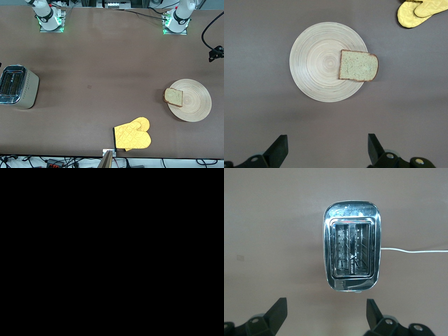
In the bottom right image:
For the next grasp on the toaster located at <352, 252>, shift left or shift right?
Options: right | left
-> right
vertical distance from gripper axis to the toaster located at <352, 252> (end-effector frame)?
Options: 3.6 centimetres up | 3.6 centimetres down
-> 3.6 centimetres up
What advance is still needed to bring the fingertips level with the toaster located at <352, 252>?
Options: 10.0 centimetres | 44.2 centimetres | 21.0 centimetres | 4.8 centimetres
-> 21.0 centimetres
